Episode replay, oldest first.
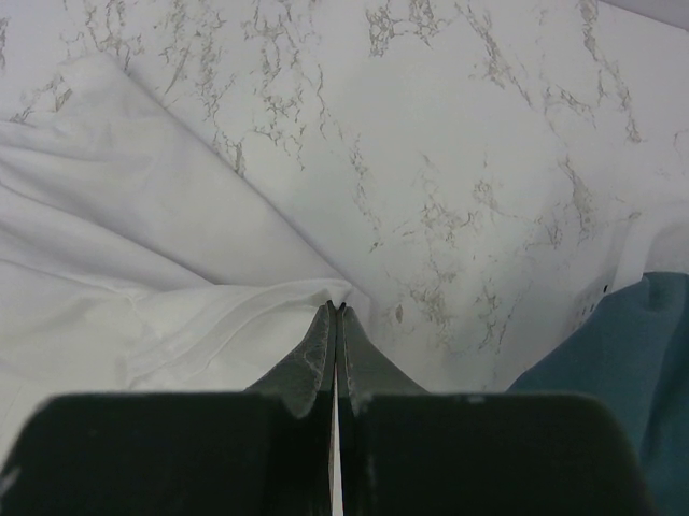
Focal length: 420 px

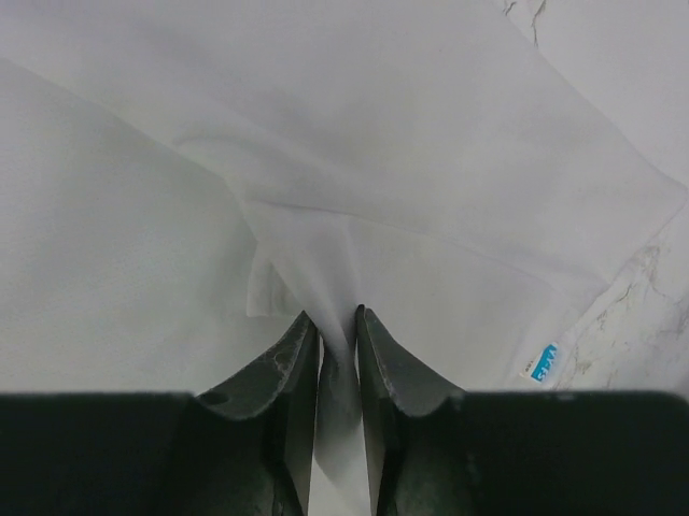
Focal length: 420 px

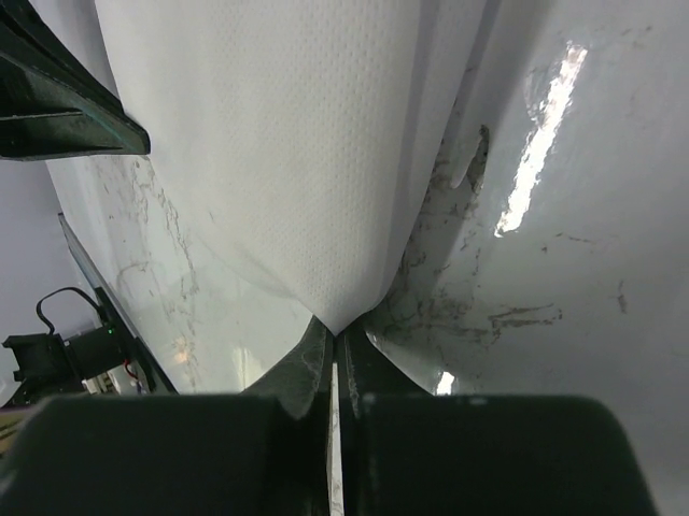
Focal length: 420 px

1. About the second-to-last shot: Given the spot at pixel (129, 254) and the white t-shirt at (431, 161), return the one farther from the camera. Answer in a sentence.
Of the spot at pixel (129, 254) and the white t-shirt at (431, 161), the one farther from the camera is the white t-shirt at (431, 161).
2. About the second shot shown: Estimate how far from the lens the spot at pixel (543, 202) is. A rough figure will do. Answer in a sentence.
The z-distance from the camera to the spot at pixel (543, 202) is 20 centimetres.
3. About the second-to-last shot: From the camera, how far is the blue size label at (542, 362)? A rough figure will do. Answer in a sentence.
From the lens, the blue size label at (542, 362) is about 23 centimetres away.
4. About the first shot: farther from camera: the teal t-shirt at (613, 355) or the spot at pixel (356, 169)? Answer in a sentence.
Depth comparison of the teal t-shirt at (613, 355) and the spot at pixel (356, 169): the farther is the spot at pixel (356, 169).
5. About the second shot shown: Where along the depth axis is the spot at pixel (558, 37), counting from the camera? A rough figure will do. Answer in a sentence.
The picture puts the spot at pixel (558, 37) at a depth of 19 centimetres.
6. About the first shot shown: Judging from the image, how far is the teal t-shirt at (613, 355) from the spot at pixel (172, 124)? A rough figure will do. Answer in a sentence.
The straight-line distance between the teal t-shirt at (613, 355) and the spot at pixel (172, 124) is 34 centimetres.
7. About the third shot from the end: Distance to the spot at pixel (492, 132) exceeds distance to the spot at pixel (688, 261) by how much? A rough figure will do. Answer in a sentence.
Seen from the camera, the spot at pixel (492, 132) lies further off than the spot at pixel (688, 261) by about 10 centimetres.
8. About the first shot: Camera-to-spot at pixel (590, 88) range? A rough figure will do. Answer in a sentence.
From the lens, the spot at pixel (590, 88) is about 37 centimetres away.
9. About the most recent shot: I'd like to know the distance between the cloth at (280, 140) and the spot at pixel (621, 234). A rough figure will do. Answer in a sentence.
The cloth at (280, 140) and the spot at pixel (621, 234) are 9 centimetres apart.
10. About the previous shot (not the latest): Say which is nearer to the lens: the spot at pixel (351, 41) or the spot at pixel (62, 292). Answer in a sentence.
Between the spot at pixel (351, 41) and the spot at pixel (62, 292), the one closer to the camera is the spot at pixel (62, 292).
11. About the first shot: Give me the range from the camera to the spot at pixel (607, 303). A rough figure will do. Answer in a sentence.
The z-distance from the camera to the spot at pixel (607, 303) is 21 centimetres.
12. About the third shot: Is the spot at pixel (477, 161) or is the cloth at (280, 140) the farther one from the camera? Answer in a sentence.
Between the cloth at (280, 140) and the spot at pixel (477, 161), the one that lies farther from the camera is the cloth at (280, 140).
